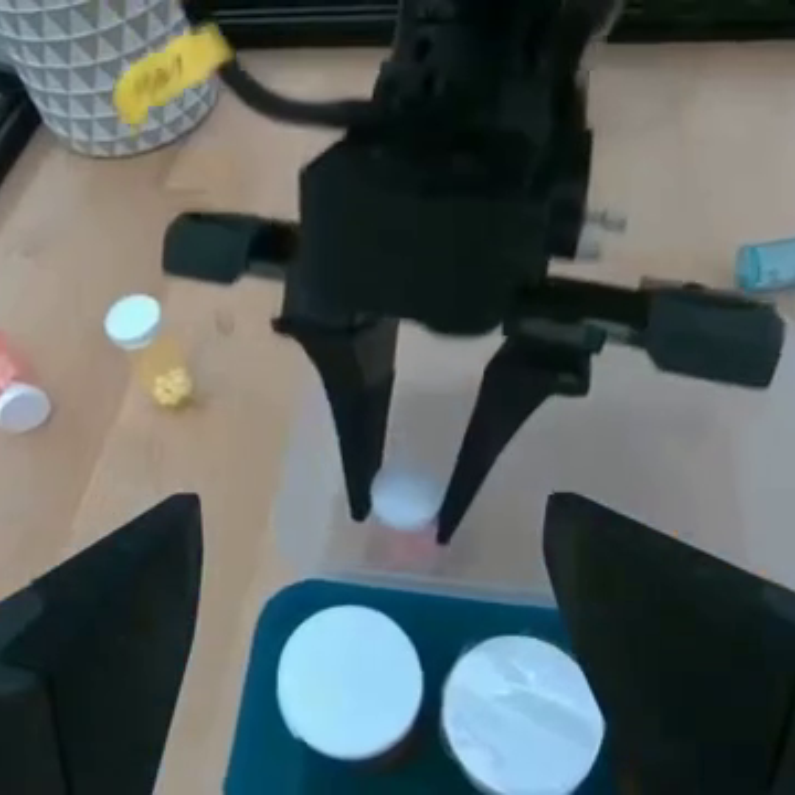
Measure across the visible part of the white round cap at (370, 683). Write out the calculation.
Physical span ≈ 4.4 cm
Edge pixels: (277, 683), (422, 683)
Span in pixels = 422 - 277 = 145 px
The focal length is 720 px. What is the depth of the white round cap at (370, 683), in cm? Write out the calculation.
Depth = focal length · physical span / span in pixels = 720 · 4.4 / 145 = 21.8 cm
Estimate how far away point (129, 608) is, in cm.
7.6
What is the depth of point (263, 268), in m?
0.230
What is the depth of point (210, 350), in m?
0.385
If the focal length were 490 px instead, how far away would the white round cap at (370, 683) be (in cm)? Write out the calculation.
Depth = focal length · physical span / span in pixels = 490 · 4.4 / 145 = 14.9 cm
